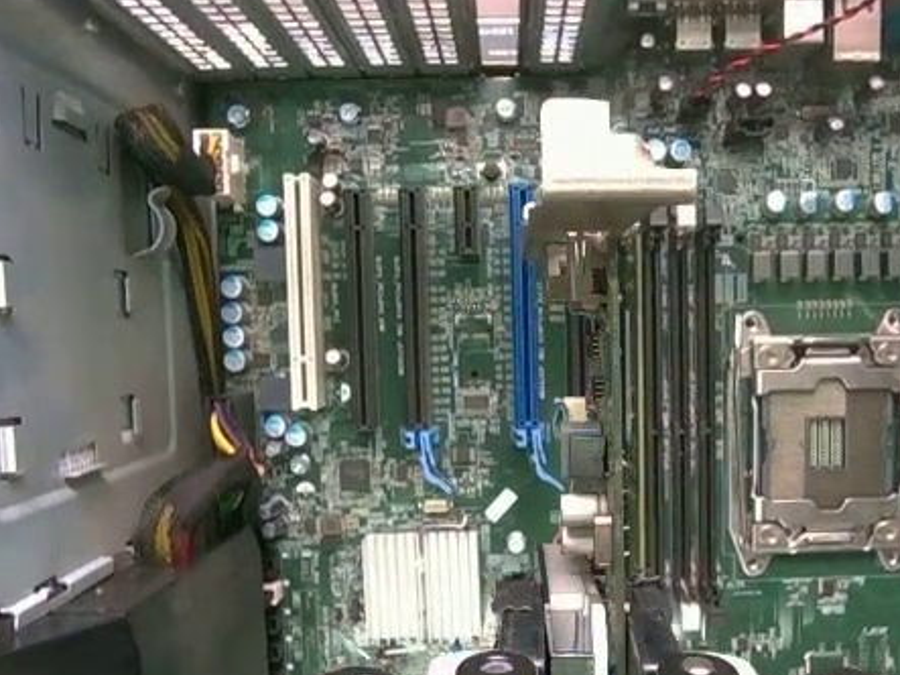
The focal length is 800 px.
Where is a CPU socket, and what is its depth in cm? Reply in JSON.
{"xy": [827, 405], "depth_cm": 30.3}
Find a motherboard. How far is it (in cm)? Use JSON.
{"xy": [813, 460], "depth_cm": 30.5}
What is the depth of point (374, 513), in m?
0.30
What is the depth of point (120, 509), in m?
0.23
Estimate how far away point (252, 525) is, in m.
0.28
